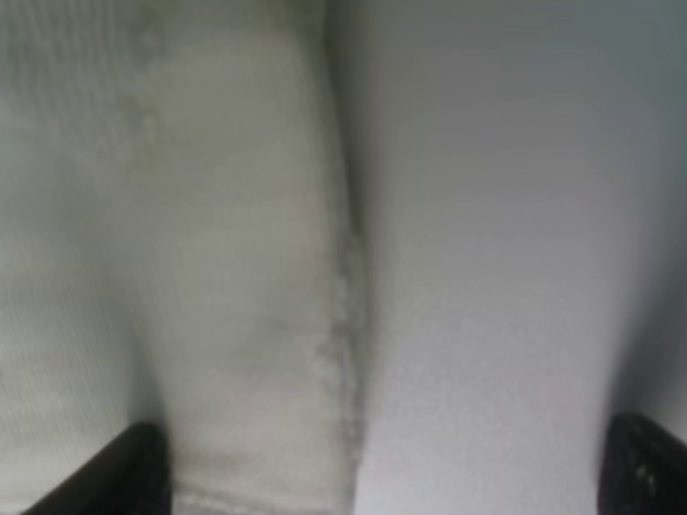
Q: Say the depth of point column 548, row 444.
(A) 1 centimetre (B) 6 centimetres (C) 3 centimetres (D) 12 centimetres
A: D
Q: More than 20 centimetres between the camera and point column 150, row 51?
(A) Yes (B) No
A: B
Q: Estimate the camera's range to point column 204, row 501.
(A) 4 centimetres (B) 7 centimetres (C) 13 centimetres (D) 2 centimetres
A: C
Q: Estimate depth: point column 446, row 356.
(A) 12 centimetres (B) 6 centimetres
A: A
